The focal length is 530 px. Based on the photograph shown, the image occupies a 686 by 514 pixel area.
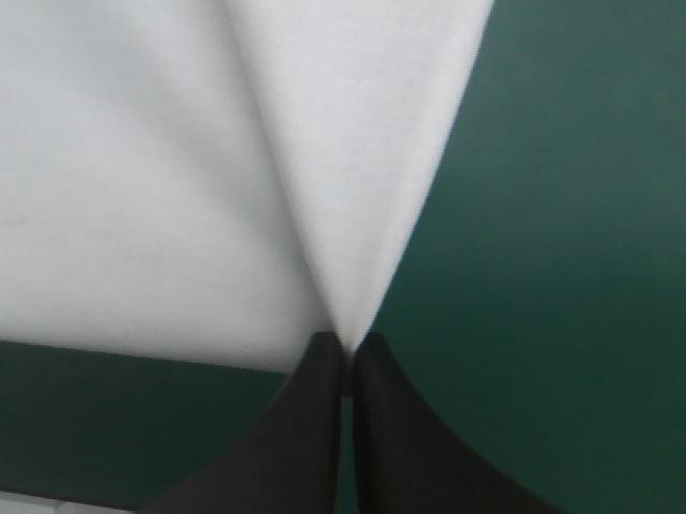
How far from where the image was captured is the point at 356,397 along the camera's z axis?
0.102m

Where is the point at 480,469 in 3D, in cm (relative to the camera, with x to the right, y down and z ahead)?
(1.8, 3.1, 7.0)

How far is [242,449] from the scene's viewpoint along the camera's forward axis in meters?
0.074

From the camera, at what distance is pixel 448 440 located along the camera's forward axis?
78 mm

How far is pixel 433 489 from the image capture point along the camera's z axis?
0.064 metres

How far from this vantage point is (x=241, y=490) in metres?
0.063

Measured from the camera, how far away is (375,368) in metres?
0.099

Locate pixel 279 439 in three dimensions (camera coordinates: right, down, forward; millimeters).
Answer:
(-9, 30, 76)

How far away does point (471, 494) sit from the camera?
63mm

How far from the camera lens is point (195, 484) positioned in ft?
0.211

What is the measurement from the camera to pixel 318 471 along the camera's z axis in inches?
2.80
